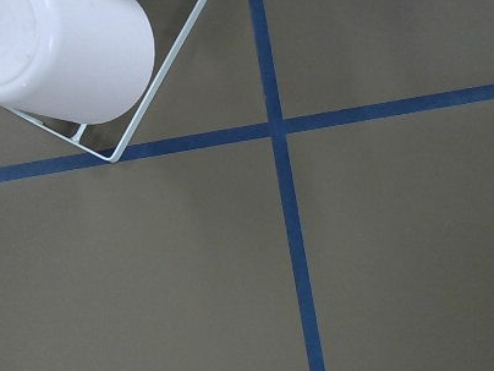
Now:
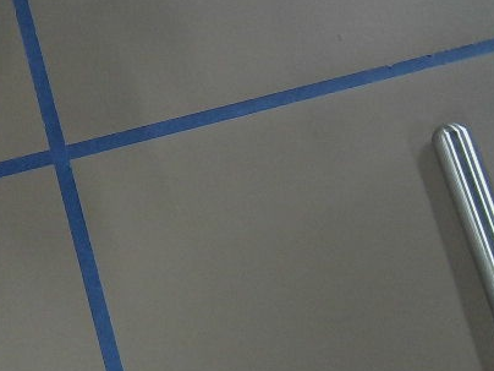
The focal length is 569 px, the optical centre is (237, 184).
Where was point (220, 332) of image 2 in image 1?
[415, 316]
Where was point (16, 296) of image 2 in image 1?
[228, 256]
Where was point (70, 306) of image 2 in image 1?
[276, 272]
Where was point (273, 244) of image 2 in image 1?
[476, 237]
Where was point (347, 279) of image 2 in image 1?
out of view
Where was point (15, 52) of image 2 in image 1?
[243, 23]
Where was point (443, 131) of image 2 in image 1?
out of view
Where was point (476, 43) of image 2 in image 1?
out of view
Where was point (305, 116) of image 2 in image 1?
out of view
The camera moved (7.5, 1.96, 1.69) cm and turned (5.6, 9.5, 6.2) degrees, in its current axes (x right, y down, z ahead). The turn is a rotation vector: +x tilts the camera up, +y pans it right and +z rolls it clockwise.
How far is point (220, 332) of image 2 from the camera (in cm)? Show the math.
In image 1: (415, 316)
Lens distortion: small
Corrected for the turn = (415, 316) rotated by (-5.6, -9.5, -6.2) degrees = (335, 355)
Disparity in x = 335 - 220 = 115 px
Pixels from centre = 335 - 237 = 98 px
Depth = (focal length · move right - pixels from centre · move ahead) / disparity = (569 · 7.5 - 98 · 1.69) / 115 = (4267.5 - 165.62) / 115 = 4101.88 / 115 = 35.7 cm
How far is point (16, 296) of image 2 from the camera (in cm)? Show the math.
In image 1: (228, 256)
Lens distortion: small
Corrected for the turn = (228, 256) rotated by (-5.6, -9.5, -6.2) degrees = (143, 321)
Disparity in x = 143 - 16 = 127 px
Pixels from centre = 143 - 237 = -94 px
Depth = (focal length · move right - pixels from centre · move ahead) / disparity = (569 · 7.5 - (-94) · 1.69) / 127 = (4267.5 - (-158.86)) / 127 = 4426.36 / 127 = 34.9 cm
